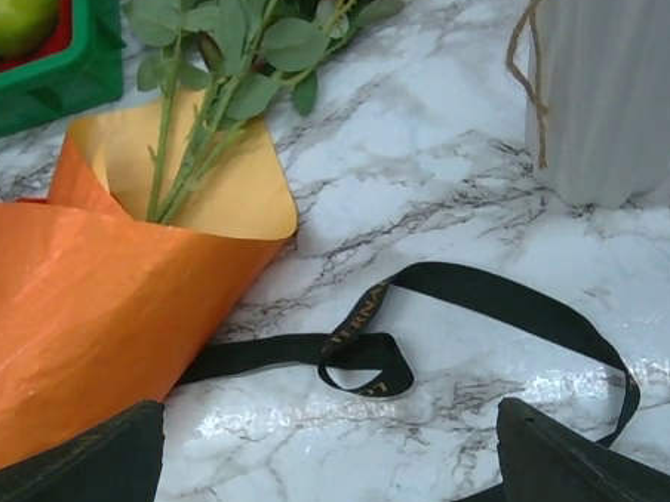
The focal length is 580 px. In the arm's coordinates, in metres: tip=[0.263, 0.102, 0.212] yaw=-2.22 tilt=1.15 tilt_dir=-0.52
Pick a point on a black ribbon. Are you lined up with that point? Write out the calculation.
Black ribbon: pixel (497, 296)
Going straight down, the gripper lands at: (435, 454)
Offset right in the image ≈ 0.040 m
Offset up in the image ≈ 0.089 m
Image right, in the arm's axes = (cos(yaw), sin(yaw)) = (cos(-2.22), sin(-2.22)) = (-0.605, -0.797)
Image up, in the arm's axes = (-sin(yaw), cos(yaw)) = (0.797, -0.605)
Move = offset right · image right + offset up · image up = 0.040 · (-0.605, -0.797) + 0.089 · (0.797, -0.605) = (0.047, -0.086) m
Target = tip + move = (0.263, 0.102) + (0.047, -0.086) = (0.310, 0.016) m
Length of the move = √(0.047² + (-0.086)²) = 0.098 m
Lined up (within 0.02 m)? 0.098 ≥ 0.02, so no
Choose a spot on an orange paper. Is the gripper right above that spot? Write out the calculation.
Orange paper: pixel (28, 319)
Going straight down, the gripper lands at: (435, 454)
Offset right in the image ≈ -0.193 m
Offset up in the image ≈ 0.068 m
Image right, in the arm's axes = (cos(yaw), sin(yaw)) = (cos(-2.22), sin(-2.22)) = (-0.605, -0.797)
Image up, in the arm's axes = (-sin(yaw), cos(yaw)) = (0.797, -0.605)
Move = offset right · image right + offset up · image up = -0.193 · (-0.605, -0.797) + 0.068 · (0.797, -0.605) = (0.171, 0.113) m
Target = tip + move = (0.263, 0.102) + (0.171, 0.113) = (0.434, 0.215) m
Length of the move = √(0.171² + 0.113²) = 0.205 m
Lined up (within 0.02 m)? 0.205 ≥ 0.02, so no
